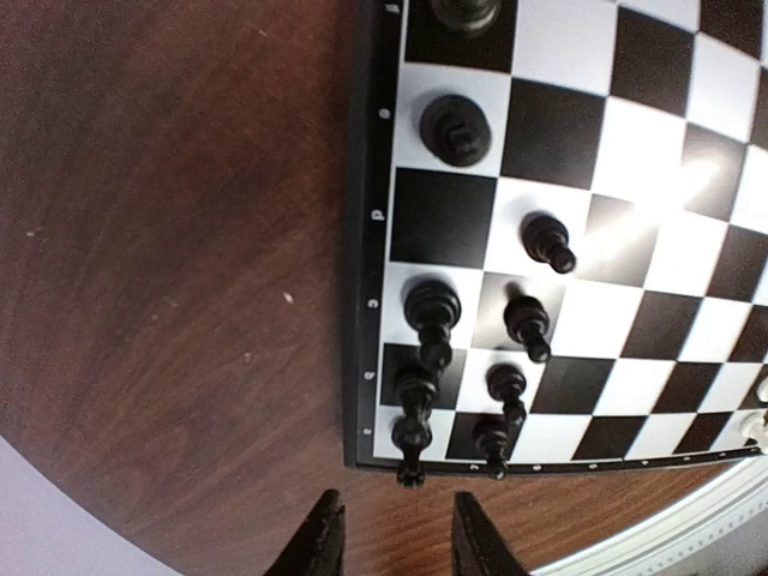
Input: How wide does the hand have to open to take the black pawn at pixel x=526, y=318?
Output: Maybe 0.5 inches.
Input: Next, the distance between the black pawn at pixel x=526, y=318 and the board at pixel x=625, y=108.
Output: Just about 3.0 inches.
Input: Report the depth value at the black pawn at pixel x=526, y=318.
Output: 5.2 inches or so.
